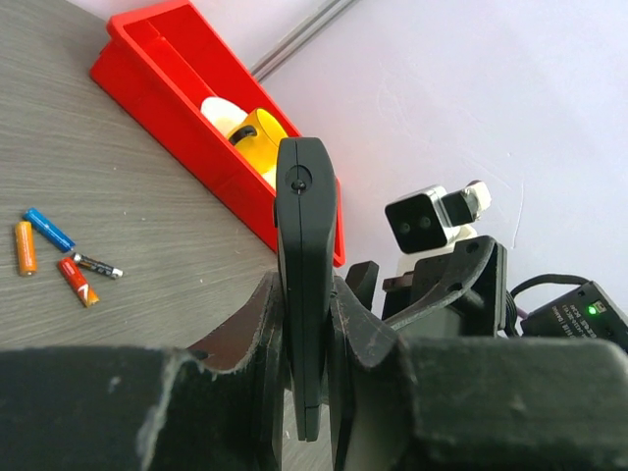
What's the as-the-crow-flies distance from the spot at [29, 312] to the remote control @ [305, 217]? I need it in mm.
278 millimetres
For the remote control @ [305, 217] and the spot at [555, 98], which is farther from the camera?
the spot at [555, 98]
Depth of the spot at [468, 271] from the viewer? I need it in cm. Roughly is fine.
20 centimetres
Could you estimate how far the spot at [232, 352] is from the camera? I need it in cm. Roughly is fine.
8 centimetres
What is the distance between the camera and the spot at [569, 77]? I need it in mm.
646 millimetres
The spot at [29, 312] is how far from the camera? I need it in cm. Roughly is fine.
27 centimetres
